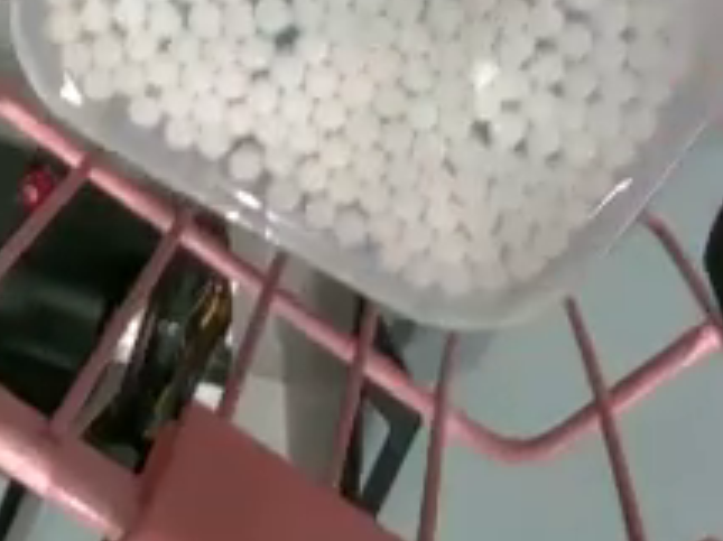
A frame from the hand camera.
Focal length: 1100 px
* **the spot at pixel (633,189) camera range:** 6 inches
* **camera-nearest of the spot at pixel (5,189) and the spot at pixel (569,112):** the spot at pixel (569,112)
* **farther item, the spot at pixel (287,203) vs the spot at pixel (89,294):** the spot at pixel (89,294)
* **the spot at pixel (253,85) depth value:** 6 inches
* **the spot at pixel (580,482) depth:** 43 inches
* **straight-line distance the spot at pixel (633,189) to the spot at pixel (253,85):** 2 inches
